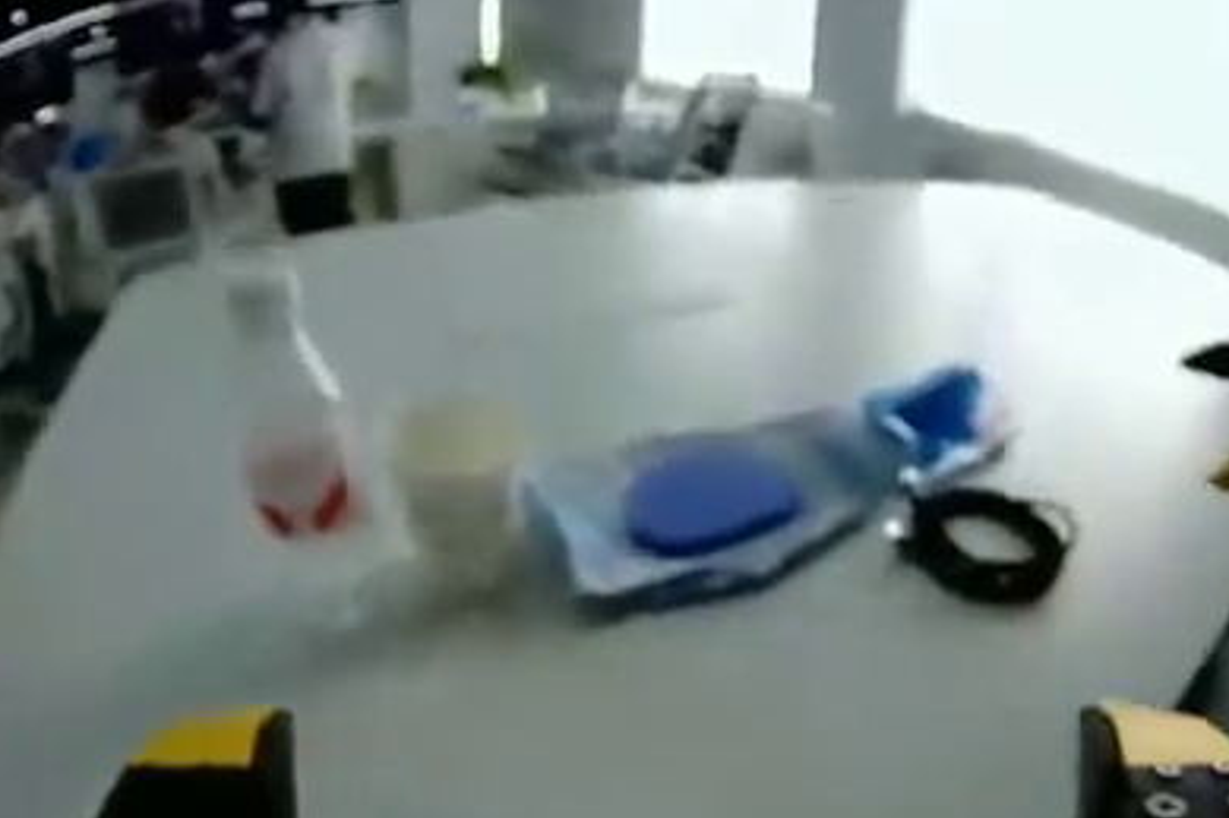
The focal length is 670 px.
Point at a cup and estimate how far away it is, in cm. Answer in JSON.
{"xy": [456, 450], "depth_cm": 32.3}
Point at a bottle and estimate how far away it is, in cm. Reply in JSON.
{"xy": [295, 453], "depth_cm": 24.6}
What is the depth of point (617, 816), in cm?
23.1
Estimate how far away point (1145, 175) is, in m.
1.853
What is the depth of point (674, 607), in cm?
33.2
